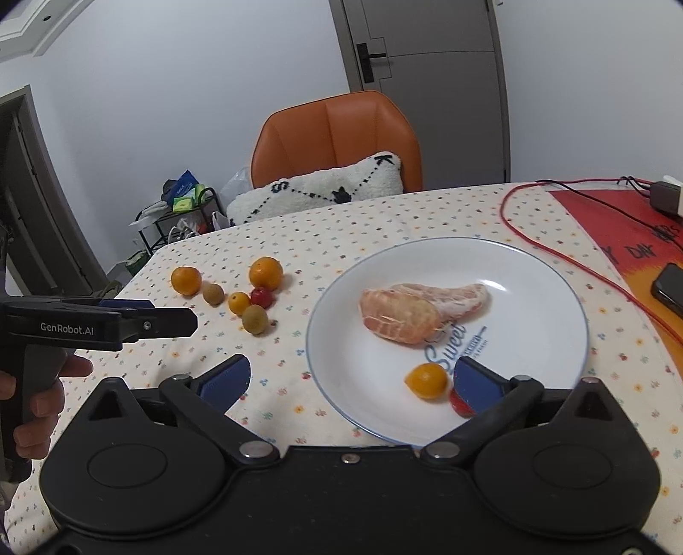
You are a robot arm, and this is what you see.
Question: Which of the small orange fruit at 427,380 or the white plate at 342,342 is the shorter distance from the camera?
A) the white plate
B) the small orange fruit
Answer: B) the small orange fruit

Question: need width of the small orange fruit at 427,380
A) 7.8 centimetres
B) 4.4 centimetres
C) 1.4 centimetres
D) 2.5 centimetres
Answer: D) 2.5 centimetres

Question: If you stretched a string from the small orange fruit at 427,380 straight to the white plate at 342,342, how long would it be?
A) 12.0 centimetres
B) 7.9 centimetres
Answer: B) 7.9 centimetres

